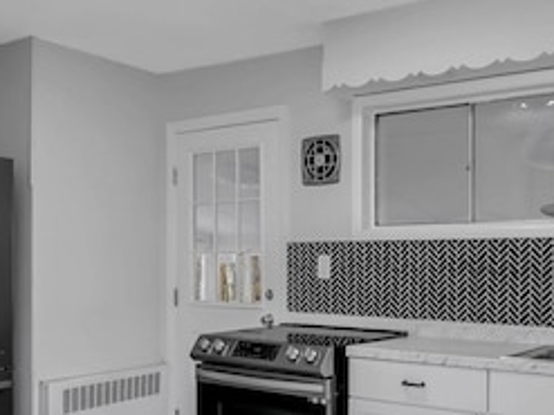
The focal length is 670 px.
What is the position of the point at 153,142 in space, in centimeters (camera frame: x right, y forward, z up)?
(-73, 448, 39)

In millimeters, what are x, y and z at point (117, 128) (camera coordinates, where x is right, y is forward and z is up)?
(-901, 4277, 448)

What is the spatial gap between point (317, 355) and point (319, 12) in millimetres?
1580

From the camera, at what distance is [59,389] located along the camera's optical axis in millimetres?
3755

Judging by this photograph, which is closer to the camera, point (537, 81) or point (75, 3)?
point (537, 81)

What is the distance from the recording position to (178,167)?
4383 millimetres

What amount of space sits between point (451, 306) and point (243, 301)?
55.4 inches

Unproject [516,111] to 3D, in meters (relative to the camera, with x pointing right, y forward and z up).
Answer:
(1.11, 3.00, 0.45)

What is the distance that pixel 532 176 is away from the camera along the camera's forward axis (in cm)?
293

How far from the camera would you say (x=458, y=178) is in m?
3.17

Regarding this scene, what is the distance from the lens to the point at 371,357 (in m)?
2.69

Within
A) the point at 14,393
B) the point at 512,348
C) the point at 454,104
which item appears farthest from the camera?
the point at 14,393

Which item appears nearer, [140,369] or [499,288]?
[499,288]

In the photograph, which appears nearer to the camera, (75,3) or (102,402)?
(75,3)

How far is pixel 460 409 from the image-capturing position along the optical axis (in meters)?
2.41

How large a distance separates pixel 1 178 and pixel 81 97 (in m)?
0.76

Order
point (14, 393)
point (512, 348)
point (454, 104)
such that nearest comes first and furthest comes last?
point (512, 348), point (454, 104), point (14, 393)

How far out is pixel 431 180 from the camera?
3279 mm

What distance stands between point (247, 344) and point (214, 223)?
1.39 meters

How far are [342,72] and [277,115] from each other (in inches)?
27.8

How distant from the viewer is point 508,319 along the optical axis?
286cm

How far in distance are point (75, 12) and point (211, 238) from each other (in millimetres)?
1458

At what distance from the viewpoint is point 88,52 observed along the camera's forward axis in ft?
13.5
